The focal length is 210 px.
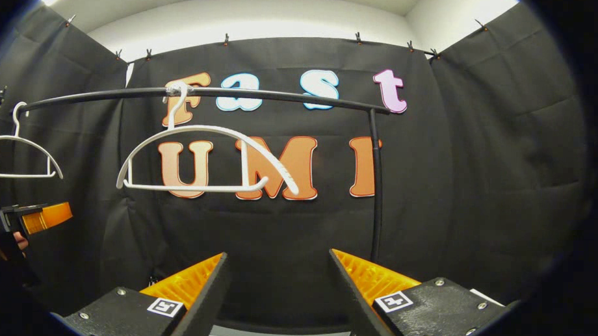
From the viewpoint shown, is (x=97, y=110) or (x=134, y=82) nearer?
(x=97, y=110)

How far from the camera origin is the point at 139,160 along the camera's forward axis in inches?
35.98

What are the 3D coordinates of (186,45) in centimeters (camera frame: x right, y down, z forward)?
(-71.5, -91.7, 98.5)

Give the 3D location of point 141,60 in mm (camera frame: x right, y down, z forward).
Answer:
(-1028, -815, 900)

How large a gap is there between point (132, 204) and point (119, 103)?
2.331 feet

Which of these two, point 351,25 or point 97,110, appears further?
point 351,25

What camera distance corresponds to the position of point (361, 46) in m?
0.997

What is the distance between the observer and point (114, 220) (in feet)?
2.539

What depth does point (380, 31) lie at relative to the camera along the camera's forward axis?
3.665ft

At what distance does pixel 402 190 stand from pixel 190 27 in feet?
5.801

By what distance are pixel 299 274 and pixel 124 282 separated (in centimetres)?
110.5

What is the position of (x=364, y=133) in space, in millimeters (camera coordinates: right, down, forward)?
(317, -182, 951)

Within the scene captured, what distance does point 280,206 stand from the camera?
93.3 centimetres

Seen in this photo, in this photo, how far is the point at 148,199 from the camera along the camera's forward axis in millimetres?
936

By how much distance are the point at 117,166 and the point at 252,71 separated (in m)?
0.994

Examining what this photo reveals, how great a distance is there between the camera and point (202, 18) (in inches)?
39.99

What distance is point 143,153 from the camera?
3.075ft

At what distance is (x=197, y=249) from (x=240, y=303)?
0.470 metres

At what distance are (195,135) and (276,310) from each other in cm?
122.1

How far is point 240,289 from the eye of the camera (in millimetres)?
939
